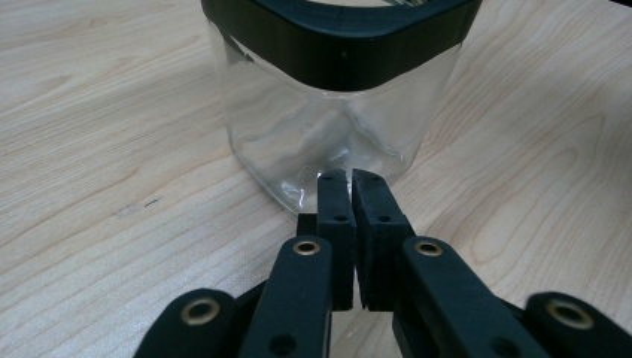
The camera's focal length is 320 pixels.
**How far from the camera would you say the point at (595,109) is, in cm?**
31.4cm.

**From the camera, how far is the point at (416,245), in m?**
0.074m.

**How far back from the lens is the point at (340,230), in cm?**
8.2cm.

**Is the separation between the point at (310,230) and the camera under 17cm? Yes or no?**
Yes.

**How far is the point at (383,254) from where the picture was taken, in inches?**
3.2in.

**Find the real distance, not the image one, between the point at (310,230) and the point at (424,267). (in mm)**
37mm.

